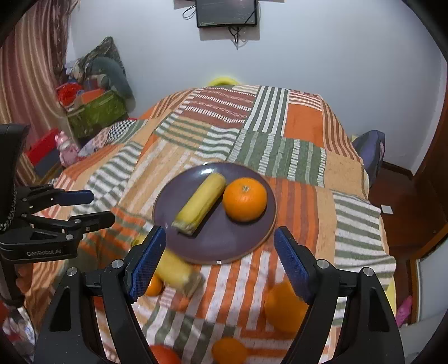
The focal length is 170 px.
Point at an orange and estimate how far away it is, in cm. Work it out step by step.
Pixel: (244, 199)
Edges: (222, 200), (267, 200)
Apparent span = 267 − 222 = 45 px
Physical span ≈ 6.3 cm
Depth = focal length × physical span / apparent span = 170 × 6.3 / 45 = 23.8 cm
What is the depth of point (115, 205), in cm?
29.8
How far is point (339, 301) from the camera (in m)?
0.146
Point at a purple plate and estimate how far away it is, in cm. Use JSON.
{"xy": [224, 243], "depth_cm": 22.4}
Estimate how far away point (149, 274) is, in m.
0.075
